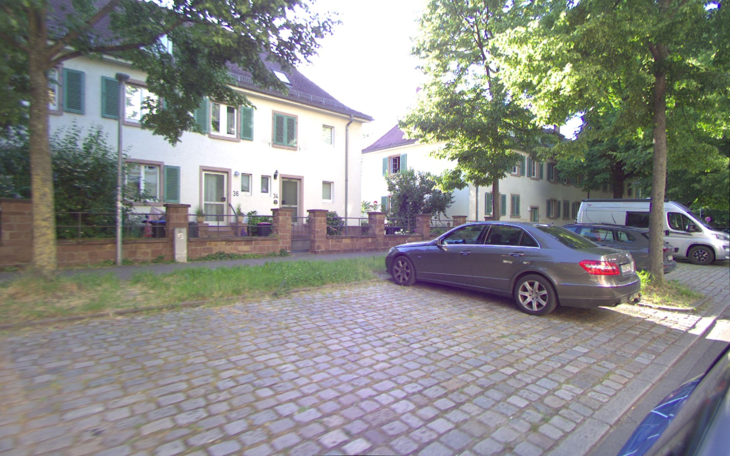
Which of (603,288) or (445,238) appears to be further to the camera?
(445,238)

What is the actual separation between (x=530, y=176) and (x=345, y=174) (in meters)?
15.2

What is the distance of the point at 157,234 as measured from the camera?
10949mm

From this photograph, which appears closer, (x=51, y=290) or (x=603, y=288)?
(x=603, y=288)

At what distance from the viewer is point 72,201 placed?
31.9ft

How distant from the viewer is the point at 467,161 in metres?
14.1

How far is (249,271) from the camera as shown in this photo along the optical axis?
27.5 ft

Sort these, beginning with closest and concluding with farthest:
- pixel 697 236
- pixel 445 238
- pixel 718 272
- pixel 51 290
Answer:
pixel 51 290
pixel 445 238
pixel 718 272
pixel 697 236

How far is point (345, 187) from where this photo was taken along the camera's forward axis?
19.5 meters

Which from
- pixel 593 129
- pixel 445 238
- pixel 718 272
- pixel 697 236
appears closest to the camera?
pixel 445 238

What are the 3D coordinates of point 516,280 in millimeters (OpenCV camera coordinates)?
(2623, 925, 6349)

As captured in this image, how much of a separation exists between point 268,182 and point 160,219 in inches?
248

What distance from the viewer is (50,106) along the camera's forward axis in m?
6.36

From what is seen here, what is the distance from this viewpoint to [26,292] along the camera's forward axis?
5.65 metres

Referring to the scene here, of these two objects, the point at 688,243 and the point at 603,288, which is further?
the point at 688,243

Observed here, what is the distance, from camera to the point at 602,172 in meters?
22.8

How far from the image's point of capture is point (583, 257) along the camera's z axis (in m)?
5.56

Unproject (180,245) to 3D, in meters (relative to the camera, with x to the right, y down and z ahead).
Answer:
(-4.98, 0.58, 10.45)

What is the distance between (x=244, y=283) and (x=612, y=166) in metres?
23.3

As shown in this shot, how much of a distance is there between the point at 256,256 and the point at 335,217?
20.6ft

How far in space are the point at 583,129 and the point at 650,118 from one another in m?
1.56

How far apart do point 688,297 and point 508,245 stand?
4030mm

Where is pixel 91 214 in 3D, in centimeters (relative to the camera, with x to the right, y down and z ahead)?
(-703, -24, 985)
